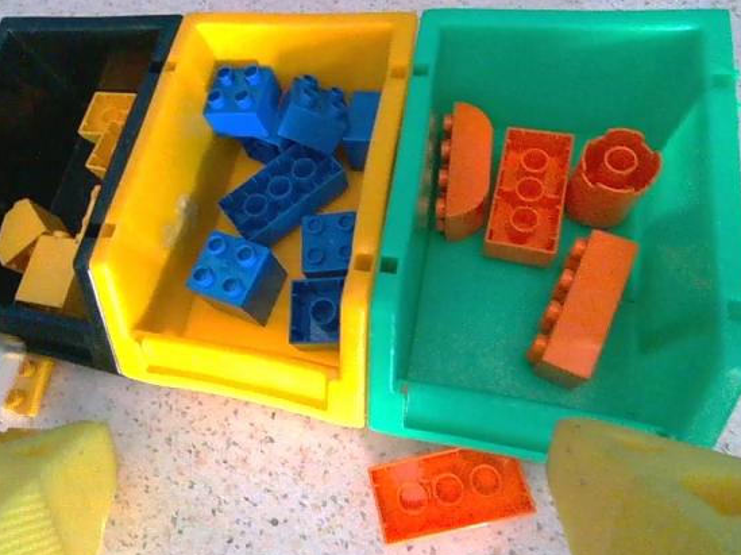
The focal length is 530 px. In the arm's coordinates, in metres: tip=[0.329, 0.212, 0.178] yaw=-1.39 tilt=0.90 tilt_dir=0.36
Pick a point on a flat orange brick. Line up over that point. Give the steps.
Flat orange brick: pixel (450, 493)
Where the gripper would land: (405, 472)
Offset right in the picture ≈ 0.018 m
Offset up in the picture ≈ -0.008 m
Picture right, in the arm's axes = (cos(yaw), sin(yaw)) = (cos(-1.39), sin(-1.39)) = (0.180, -0.984)
Picture up, in the arm's axes = (-sin(yaw), cos(yaw)) = (0.984, 0.180)
Move = offset right × picture right + offset up × picture up = 0.018 × (0.180, -0.984) + (-0.008) × (0.984, 0.180) = (-0.005, -0.019) m
New position = tip + move = (0.329, 0.212) + (-0.005, -0.019) = (0.324, 0.193) m
Distance to move = √((-0.005)² + (-0.019)²) = 0.01965 m
Lined up before the move (within 0.02 m)? 0.01965 < 0.02, so yes
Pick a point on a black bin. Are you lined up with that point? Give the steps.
Black bin: pixel (78, 29)
Where the gripper would land: (405, 472)
Offset right in the picture ≈ -0.157 m
Offset up in the picture ≈ 0.222 m
Picture right, in the arm's axes = (cos(yaw), sin(yaw)) = (cos(-1.39), sin(-1.39)) = (0.180, -0.984)
Picture up, in the arm's axes = (-sin(yaw), cos(yaw)) = (0.984, 0.180)
Move = offset right × picture right + offset up × picture up = -0.157 × (0.180, -0.984) + 0.222 × (0.984, 0.180) = (0.190, 0.194) m
New position = tip + move = (0.329, 0.212) + (0.190, 0.194) = (0.519, 0.406) m
Distance to move = √(0.190² + 0.194²) = 0.272 m
Lined up (within 0.02 m)? 0.272 ≥ 0.02, so no
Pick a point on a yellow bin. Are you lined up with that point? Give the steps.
Yellow bin: pixel (294, 24)
Where the gripper would land: (405, 472)
Offset right in the picture ≈ -0.034 m
Offset up in the picture ≈ 0.194 m
Picture right, in the arm's axes = (cos(yaw), sin(yaw)) = (cos(-1.39), sin(-1.39)) = (0.180, -0.984)
Picture up, in the arm's axes = (-sin(yaw), cos(yaw)) = (0.984, 0.180)
Move = offset right × picture right + offset up × picture up = -0.034 × (0.180, -0.984) + 0.194 × (0.984, 0.180) = (0.185, 0.068) m
New position = tip + move = (0.329, 0.212) + (0.185, 0.068) = (0.514, 0.280) m
Distance to move = √(0.185² + 0.068²) = 0.197 m
Lined up (within 0.02 m)? 0.197 ≥ 0.02, so no
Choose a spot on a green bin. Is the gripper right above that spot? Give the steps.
Green bin: pixel (564, 24)
Where the gripper would land: (405, 472)
Offset right in the picture ≈ 0.083 m
Offset up in the picture ≈ 0.168 m
Picture right, in the arm's axes = (cos(yaw), sin(yaw)) = (cos(-1.39), sin(-1.39)) = (0.180, -0.984)
Picture up, in the arm's axes = (-sin(yaw), cos(yaw)) = (0.984, 0.180)
Move = offset right × picture right + offset up × picture up = 0.083 × (0.180, -0.984) + 0.168 × (0.984, 0.180) = (0.180, -0.051) m
New position = tip + move = (0.329, 0.212) + (0.180, -0.051) = (0.509, 0.161) m
Distance to move = √(0.180² + (-0.051)²) = 0.187 m
Lined up (within 0.02 m)? 0.187 ≥ 0.02, so no
